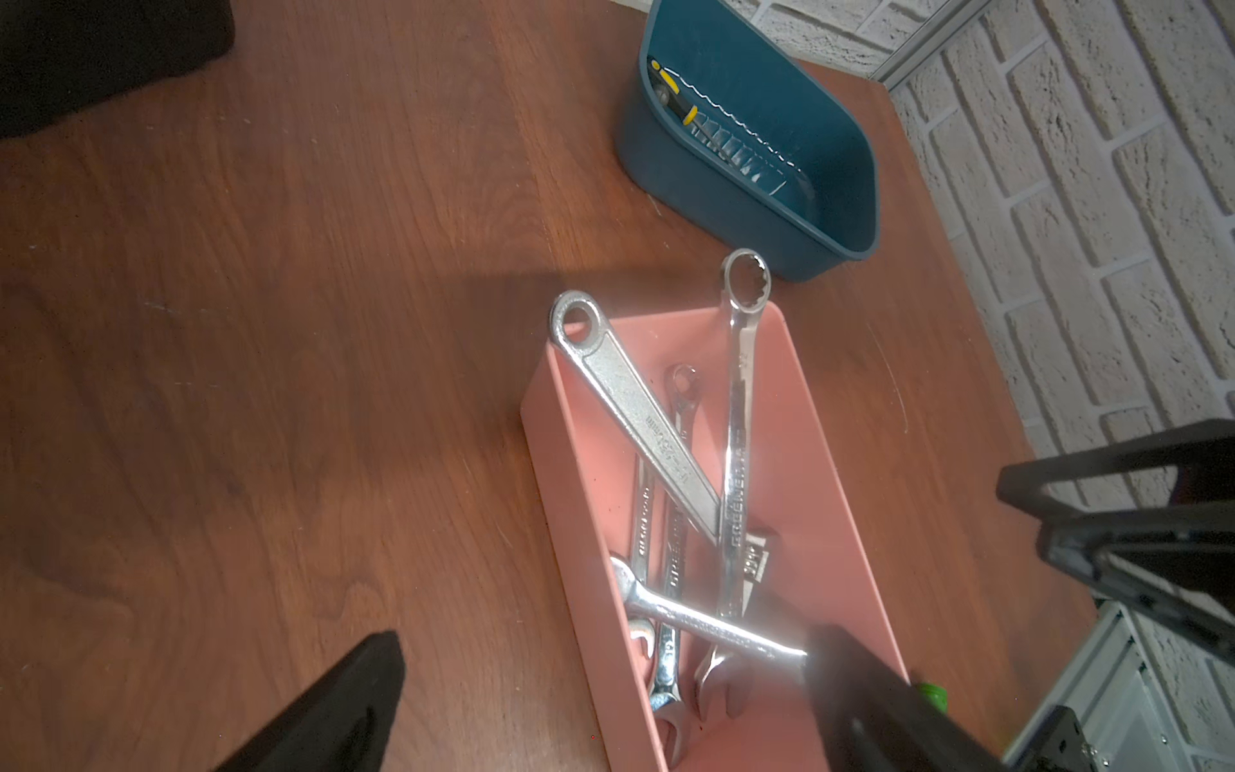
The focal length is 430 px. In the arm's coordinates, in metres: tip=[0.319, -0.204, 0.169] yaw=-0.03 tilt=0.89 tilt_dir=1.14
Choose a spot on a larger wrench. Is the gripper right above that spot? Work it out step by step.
Larger wrench: pixel (598, 355)
Where the gripper would land: (481, 582)
Error right in the picture ≈ 0.027 m
Error up in the picture ≈ 0.095 m
Picture right, in the arm's axes = (cos(yaw), sin(yaw)) = (cos(-0.03), sin(-0.03)) = (1.000, -0.030)
Picture up, in the arm's axes = (-sin(yaw), cos(yaw)) = (0.030, 1.000)
Move = error right · picture right + error up · picture up = 0.027 · (1.000, -0.030) + 0.095 · (0.030, 1.000) = (0.030, 0.094) m
New position = tip + move = (0.319, -0.204) + (0.030, 0.094) = (0.349, -0.110) m
Length of the move = √(0.030² + 0.094²) = 0.099 m
Lined up (within 0.02 m)? 0.099 ≥ 0.02, so no
